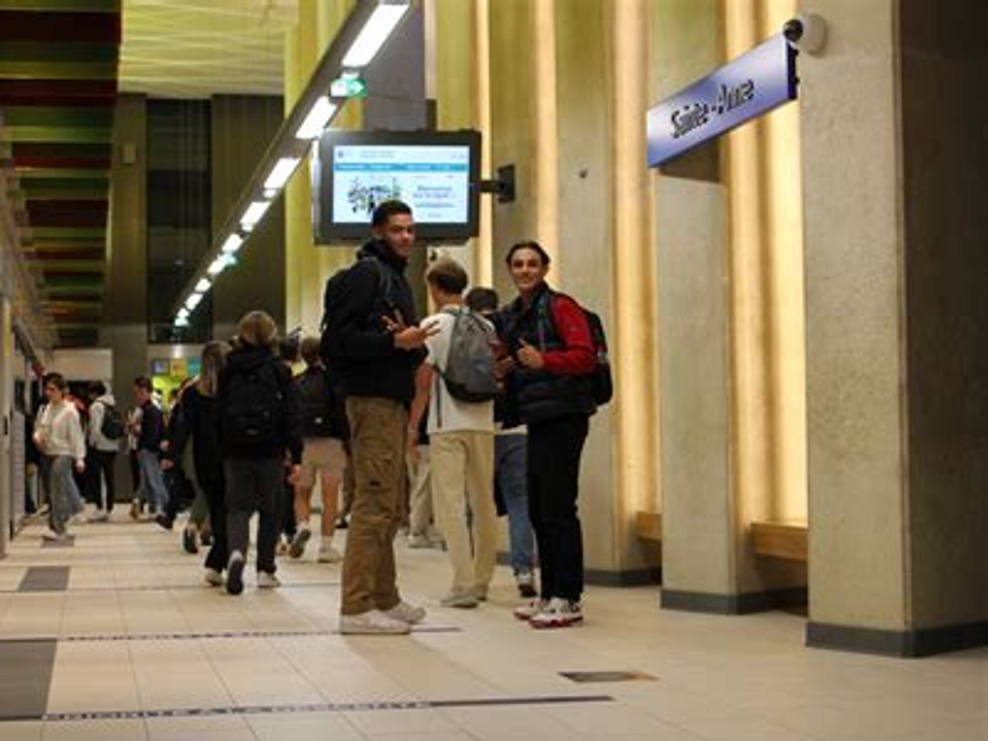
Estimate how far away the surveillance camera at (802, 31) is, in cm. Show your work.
Endpoints: (782, 30), (827, 30)
Actual size ≈ 16.7 cm
Size in the image = 827 - 782 = 45 px
Focal length ≈ 1650 px
Depth = focal length · actual size / size in the image = 1650 · 16.7 / 45 = 612.3 cm
